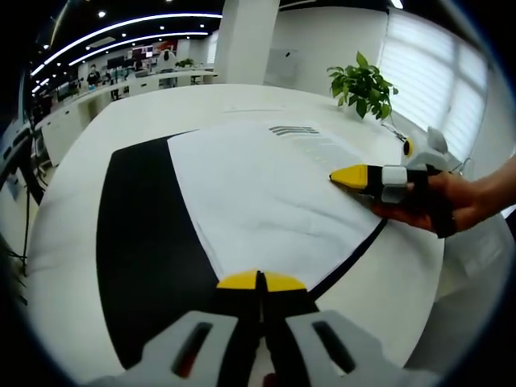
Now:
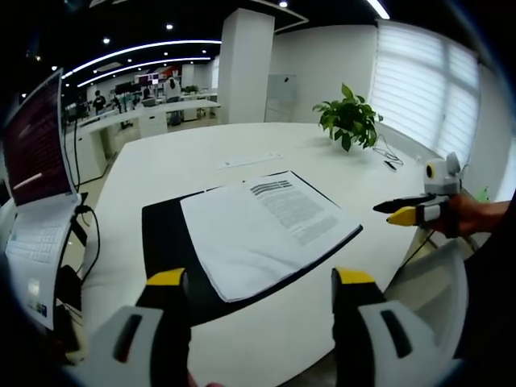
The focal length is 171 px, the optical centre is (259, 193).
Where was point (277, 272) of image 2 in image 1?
[344, 242]
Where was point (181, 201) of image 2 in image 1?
[169, 139]
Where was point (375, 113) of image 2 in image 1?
[391, 84]
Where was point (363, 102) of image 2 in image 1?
[378, 73]
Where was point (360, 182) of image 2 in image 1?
[384, 147]
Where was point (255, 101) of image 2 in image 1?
[253, 74]
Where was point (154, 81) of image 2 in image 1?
[148, 54]
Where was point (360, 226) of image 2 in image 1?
hidden
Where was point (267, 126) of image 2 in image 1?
[271, 88]
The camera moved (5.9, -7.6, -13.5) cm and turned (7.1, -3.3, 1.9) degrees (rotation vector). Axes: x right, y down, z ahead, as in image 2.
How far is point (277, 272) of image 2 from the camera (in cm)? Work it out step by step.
Match in image 1: (344, 242)
Lens distortion: too large to triangulate
Estimated depth ≈ 27.0 cm
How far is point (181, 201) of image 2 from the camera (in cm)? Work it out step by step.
Match in image 1: (169, 139)
Lens distortion: too large to triangulate
Estimated depth ≈ 41.2 cm
